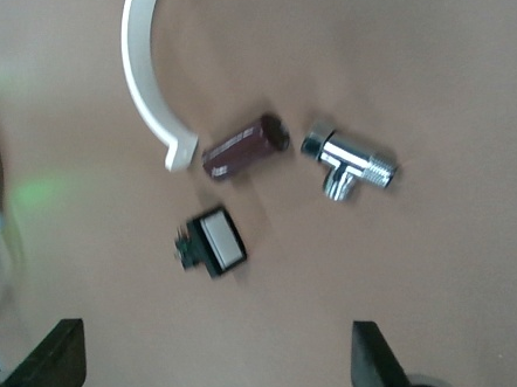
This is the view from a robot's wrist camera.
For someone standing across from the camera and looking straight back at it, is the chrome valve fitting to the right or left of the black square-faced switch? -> left
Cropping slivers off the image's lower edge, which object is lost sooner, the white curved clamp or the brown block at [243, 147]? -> the brown block
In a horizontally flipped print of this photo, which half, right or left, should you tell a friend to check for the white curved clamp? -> right
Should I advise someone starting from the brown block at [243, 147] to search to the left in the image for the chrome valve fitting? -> no
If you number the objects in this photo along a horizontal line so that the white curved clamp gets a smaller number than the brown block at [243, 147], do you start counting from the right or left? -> left
